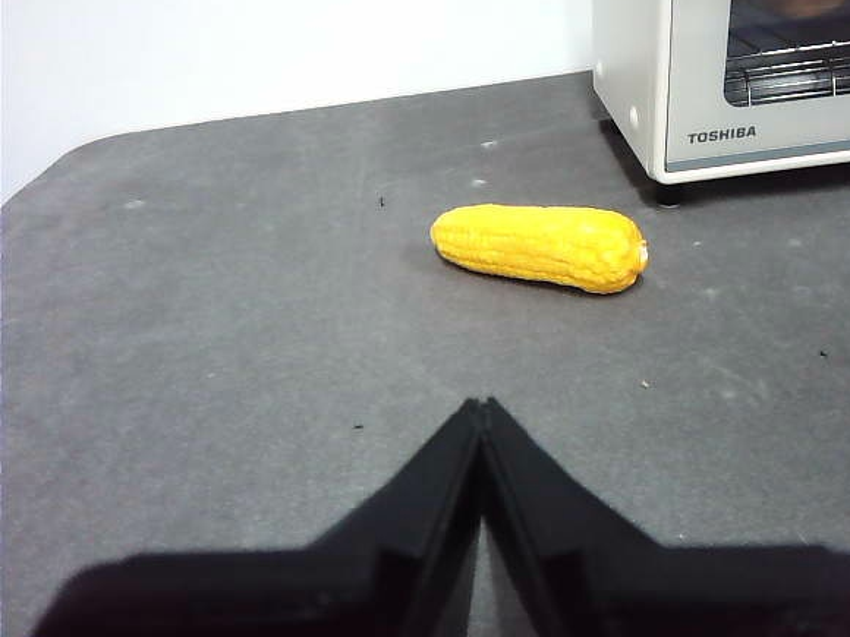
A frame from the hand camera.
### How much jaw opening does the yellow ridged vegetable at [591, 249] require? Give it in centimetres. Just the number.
4.3

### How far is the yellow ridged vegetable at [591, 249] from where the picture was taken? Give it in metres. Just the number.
0.353

